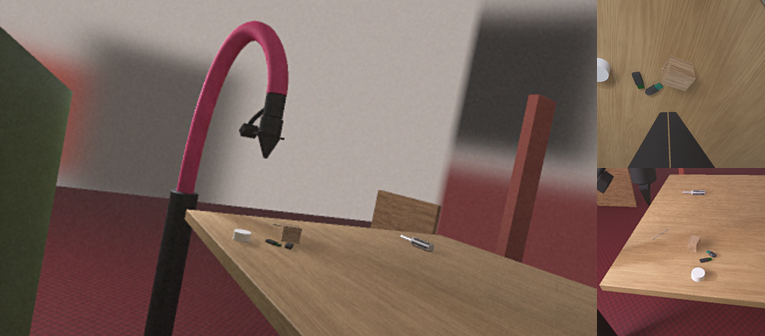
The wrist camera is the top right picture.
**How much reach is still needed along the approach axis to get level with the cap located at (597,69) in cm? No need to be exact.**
16 cm.

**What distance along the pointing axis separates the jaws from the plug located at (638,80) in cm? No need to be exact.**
18 cm.

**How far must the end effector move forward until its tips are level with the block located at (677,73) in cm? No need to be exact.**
15 cm.

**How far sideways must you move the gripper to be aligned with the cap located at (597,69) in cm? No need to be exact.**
Left 11 cm.

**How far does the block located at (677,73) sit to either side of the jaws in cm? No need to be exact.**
Right 2 cm.

